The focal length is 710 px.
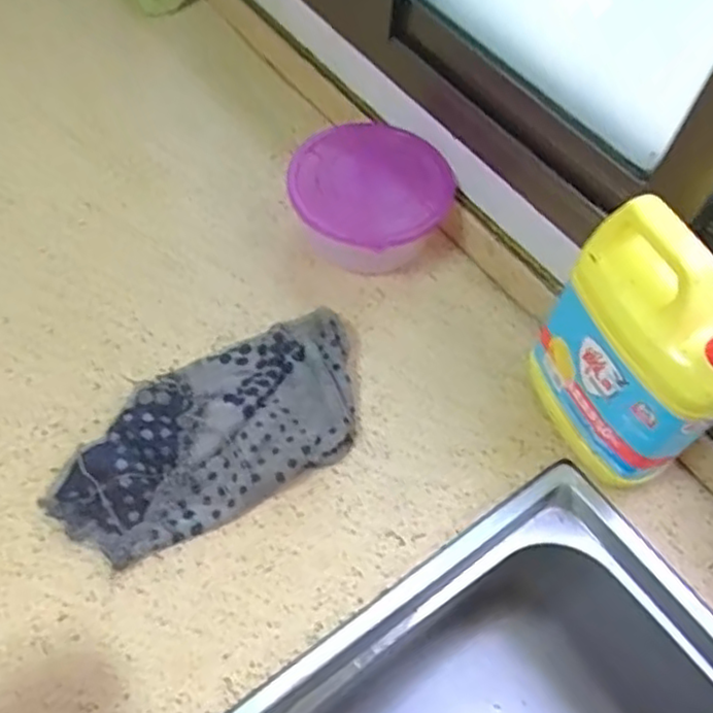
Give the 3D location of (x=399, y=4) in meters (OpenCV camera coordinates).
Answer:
(0.041, -0.336, 0.682)

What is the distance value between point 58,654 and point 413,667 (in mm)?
331

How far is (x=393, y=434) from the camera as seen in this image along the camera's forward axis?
2.071 ft

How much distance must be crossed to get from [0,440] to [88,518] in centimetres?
11.2

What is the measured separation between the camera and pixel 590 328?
0.539 metres

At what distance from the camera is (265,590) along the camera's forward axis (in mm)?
549

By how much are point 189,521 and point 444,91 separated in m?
0.527

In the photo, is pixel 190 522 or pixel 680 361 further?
pixel 190 522

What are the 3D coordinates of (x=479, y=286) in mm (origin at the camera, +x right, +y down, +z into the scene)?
(126, -71, 732)

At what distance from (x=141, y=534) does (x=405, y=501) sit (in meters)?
0.213

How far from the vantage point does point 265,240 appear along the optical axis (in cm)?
75.3

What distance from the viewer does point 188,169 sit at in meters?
0.795

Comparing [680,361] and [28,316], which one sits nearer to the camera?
[680,361]

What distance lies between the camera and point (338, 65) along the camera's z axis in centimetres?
78.1

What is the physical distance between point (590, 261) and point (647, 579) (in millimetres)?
275

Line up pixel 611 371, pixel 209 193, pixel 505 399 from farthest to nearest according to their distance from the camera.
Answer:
pixel 209 193, pixel 505 399, pixel 611 371

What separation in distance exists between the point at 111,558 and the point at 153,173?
43.2 centimetres

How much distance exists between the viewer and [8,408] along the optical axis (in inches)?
24.31

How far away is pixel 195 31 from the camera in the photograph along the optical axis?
923mm

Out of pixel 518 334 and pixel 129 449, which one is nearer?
pixel 129 449

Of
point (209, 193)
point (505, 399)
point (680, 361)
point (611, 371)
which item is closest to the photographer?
point (680, 361)

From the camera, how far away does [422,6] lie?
2.267 ft

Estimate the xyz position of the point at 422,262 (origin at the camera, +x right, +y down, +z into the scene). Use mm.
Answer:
(68, -97, 734)
